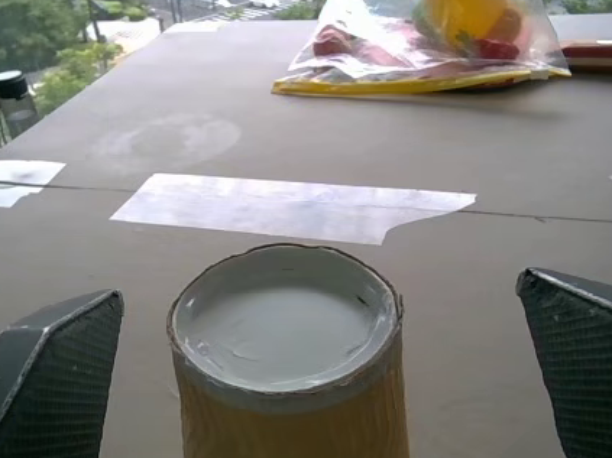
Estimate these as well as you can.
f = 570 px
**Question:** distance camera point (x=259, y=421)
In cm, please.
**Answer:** around 12.0 centimetres

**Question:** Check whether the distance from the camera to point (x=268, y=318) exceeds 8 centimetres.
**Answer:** yes

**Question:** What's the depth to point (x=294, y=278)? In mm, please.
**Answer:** around 147 millimetres

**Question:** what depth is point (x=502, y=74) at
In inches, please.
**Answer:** around 18.0 inches

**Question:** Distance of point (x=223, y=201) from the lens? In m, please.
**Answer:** around 0.362 metres

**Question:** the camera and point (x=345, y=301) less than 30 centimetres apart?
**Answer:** yes

